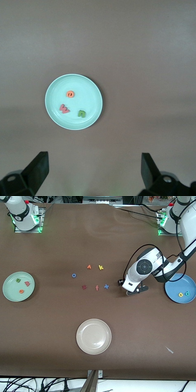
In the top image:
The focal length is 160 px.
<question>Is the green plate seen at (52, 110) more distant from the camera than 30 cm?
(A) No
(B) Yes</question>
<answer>B</answer>
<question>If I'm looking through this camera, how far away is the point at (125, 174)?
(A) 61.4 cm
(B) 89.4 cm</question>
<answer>A</answer>
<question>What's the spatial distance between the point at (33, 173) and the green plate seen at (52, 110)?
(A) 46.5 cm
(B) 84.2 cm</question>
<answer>A</answer>
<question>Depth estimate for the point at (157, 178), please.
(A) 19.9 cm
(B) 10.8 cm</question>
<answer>B</answer>
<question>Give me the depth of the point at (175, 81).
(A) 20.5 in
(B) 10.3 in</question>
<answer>A</answer>
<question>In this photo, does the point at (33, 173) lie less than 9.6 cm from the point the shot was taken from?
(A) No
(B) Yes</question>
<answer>A</answer>
